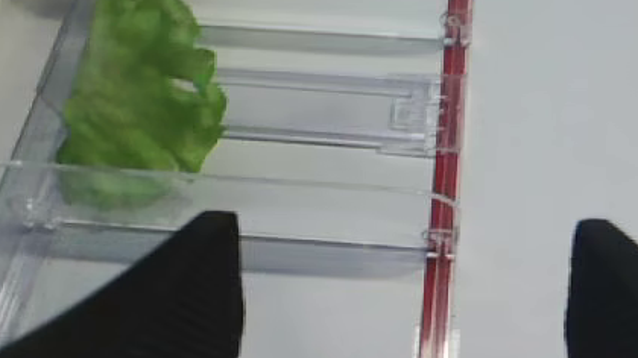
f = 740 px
Input: How far across, left or right, is the green lettuce leaf at pixel (x=146, y=106) from the jaws? Reply in plain English.
Output: Close to 10.0 centimeters left.
Input: If the end effector travels 7.8 centimeters straight along where it's pointed, does it stop short of the green lettuce leaf at pixel (x=146, y=106)? (Y/N)
Output: Y
